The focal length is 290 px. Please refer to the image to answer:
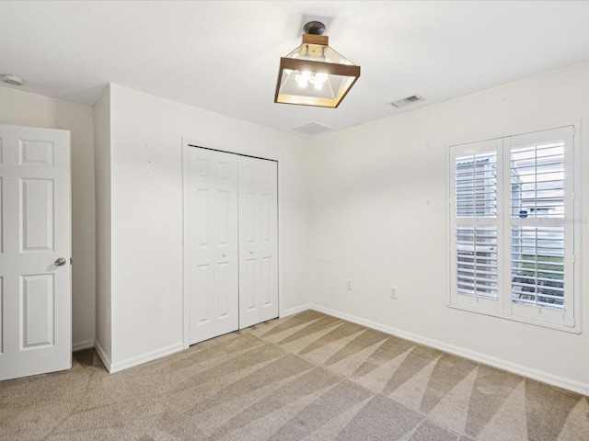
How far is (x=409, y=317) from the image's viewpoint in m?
3.16

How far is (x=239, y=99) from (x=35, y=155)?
182 centimetres

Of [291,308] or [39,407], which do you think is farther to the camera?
[291,308]

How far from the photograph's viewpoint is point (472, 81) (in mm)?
2486

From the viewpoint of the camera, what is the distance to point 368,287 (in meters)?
3.55

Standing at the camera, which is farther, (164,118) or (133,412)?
(164,118)

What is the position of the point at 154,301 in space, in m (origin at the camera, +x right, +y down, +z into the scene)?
(-1.33, 0.77, 2.75)

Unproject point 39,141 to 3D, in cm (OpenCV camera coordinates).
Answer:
(-217, -67, 247)

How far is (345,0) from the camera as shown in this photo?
5.22ft

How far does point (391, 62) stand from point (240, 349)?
290 cm

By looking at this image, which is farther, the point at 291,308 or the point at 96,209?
the point at 291,308

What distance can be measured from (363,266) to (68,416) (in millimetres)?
2982

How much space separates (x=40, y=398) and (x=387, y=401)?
100 inches

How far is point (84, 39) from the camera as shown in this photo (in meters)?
1.90

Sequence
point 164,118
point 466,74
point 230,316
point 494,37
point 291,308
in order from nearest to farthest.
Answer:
point 494,37 < point 466,74 < point 164,118 < point 230,316 < point 291,308

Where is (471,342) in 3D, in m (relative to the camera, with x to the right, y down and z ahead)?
(1.66, 1.14, 2.73)

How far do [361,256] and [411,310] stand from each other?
2.75 feet

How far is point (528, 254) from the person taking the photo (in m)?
2.40

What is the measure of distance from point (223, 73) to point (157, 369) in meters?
2.58

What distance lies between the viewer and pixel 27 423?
188cm

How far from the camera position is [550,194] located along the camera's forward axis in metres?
2.30

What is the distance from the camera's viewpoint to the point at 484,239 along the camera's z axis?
8.64 feet

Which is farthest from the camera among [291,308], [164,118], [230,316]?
[291,308]
